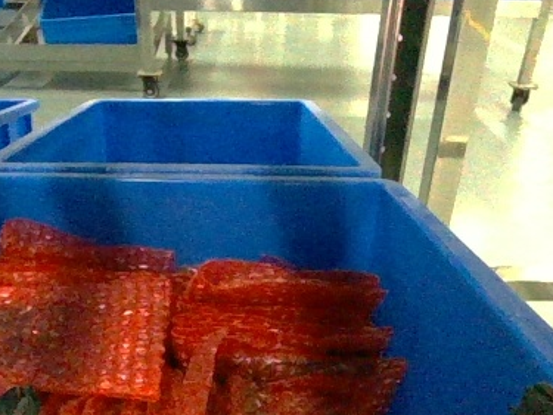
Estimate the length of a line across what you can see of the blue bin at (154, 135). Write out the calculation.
Physical span ≈ 34.5 cm
Opposite edges: (32, 134), (350, 138)
Span in the image = sqrt((350 - 32)^2 + (138 - 134)^2) = 318 px
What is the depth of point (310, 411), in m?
0.37
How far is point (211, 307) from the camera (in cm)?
40.7
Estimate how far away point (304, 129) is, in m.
0.86
